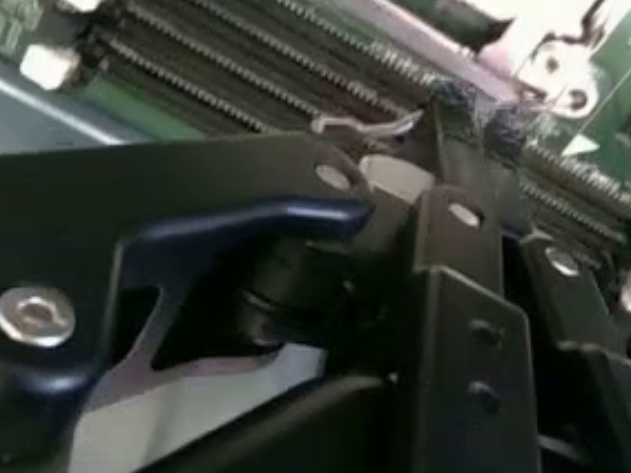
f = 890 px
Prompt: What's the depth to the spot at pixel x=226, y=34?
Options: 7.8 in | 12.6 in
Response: 7.8 in

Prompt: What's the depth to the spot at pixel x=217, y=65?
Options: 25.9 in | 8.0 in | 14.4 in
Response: 8.0 in

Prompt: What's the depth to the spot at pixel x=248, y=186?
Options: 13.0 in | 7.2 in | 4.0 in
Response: 4.0 in

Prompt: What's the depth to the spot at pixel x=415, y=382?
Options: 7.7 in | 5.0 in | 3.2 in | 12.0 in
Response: 3.2 in

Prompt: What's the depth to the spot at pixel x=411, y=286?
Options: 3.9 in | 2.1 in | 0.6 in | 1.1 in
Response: 3.9 in

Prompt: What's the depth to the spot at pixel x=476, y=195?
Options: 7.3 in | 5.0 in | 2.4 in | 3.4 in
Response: 5.0 in

